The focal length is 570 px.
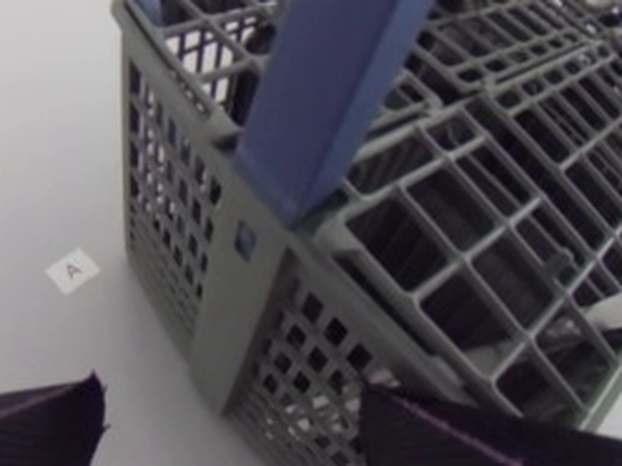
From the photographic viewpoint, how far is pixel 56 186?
23.5 cm

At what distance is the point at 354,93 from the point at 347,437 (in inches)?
3.37

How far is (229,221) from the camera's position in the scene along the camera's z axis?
12.2 centimetres

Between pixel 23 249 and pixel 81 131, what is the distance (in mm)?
72

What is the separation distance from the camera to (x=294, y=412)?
0.151 meters

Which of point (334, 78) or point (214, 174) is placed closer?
point (334, 78)

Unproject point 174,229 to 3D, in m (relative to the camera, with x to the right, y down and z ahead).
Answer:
(-0.038, -0.001, 0.157)

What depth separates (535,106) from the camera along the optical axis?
0.517 feet

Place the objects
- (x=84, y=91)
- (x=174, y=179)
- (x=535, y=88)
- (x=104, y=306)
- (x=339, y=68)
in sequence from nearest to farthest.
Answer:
(x=339, y=68) → (x=174, y=179) → (x=535, y=88) → (x=104, y=306) → (x=84, y=91)

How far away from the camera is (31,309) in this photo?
199 millimetres

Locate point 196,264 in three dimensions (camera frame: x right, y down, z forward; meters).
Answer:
(-0.031, 0.009, 0.153)

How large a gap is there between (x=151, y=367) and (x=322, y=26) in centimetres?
15.2

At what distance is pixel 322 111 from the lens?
0.094 meters

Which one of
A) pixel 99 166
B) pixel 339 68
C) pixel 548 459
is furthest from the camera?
pixel 99 166

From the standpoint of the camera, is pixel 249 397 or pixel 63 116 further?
pixel 63 116

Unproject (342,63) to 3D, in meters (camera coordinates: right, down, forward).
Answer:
(0.005, -0.027, 0.088)

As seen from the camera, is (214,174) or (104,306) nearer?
(214,174)

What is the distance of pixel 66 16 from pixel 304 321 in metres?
0.283

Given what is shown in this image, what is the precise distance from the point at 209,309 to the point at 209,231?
2.3cm

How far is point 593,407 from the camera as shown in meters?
0.115

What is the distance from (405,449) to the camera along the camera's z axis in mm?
85

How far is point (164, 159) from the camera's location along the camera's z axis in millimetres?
145

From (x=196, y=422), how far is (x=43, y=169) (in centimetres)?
13.6
